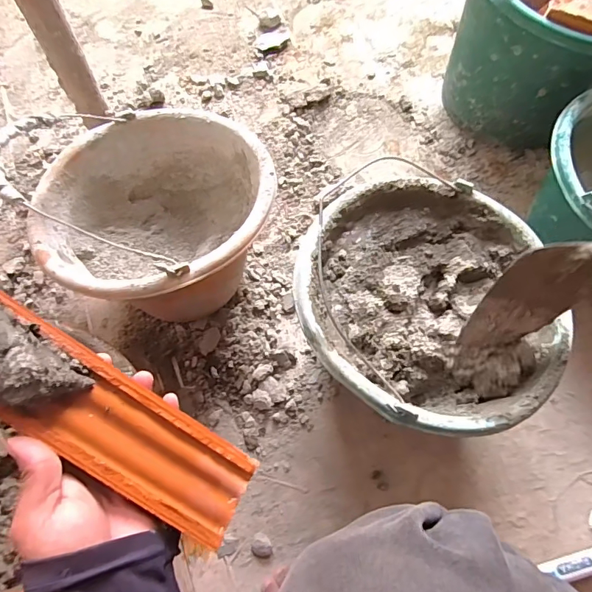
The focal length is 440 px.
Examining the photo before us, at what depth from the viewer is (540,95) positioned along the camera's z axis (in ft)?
2.103

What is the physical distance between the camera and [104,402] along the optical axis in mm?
291

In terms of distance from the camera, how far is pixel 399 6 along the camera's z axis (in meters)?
0.875

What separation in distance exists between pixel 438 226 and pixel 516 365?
17.2cm

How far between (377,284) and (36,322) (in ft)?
1.042

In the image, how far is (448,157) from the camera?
744 millimetres

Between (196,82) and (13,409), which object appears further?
(196,82)

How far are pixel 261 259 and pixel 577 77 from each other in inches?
18.94

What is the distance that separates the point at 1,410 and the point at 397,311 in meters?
0.357

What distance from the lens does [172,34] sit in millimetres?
791

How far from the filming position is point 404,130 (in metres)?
0.758

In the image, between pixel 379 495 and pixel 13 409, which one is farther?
pixel 379 495

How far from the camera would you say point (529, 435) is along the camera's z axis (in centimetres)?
59.1

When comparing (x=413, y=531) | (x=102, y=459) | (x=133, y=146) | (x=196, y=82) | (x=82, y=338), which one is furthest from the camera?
(x=196, y=82)

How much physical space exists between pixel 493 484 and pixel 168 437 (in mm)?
442

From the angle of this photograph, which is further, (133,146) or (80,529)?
(133,146)

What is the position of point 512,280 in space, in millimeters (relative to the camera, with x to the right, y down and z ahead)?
(198, -15, 422)

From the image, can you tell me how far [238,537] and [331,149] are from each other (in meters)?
0.576

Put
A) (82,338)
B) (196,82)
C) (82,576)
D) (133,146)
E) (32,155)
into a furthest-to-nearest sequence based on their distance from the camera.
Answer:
(196,82), (32,155), (133,146), (82,338), (82,576)

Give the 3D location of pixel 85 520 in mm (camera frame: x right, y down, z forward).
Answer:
(-123, 130, 251)

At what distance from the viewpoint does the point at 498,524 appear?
0.547m

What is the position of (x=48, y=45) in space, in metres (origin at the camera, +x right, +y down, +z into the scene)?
(-0.296, -0.299, 0.503)

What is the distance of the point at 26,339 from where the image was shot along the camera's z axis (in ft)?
0.881
